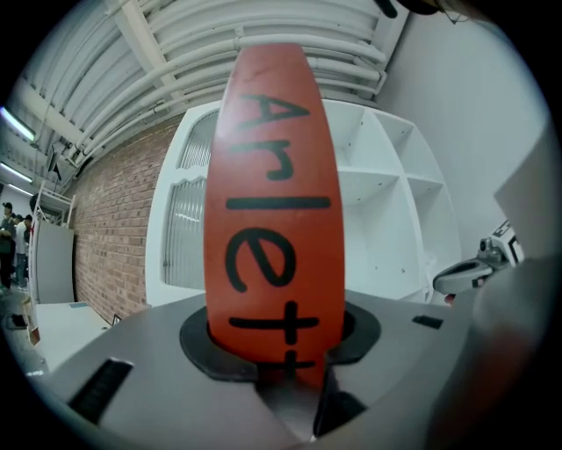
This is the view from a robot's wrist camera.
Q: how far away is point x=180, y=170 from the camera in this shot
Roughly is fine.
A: 0.28 m from the camera.
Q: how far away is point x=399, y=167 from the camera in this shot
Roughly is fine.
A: 0.31 m from the camera.
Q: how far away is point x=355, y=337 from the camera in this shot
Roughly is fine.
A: 0.04 m from the camera.
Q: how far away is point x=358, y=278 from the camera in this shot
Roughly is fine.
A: 0.46 m from the camera.
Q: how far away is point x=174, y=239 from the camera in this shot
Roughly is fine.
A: 0.25 m from the camera.
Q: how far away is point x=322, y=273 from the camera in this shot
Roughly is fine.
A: 0.05 m from the camera.
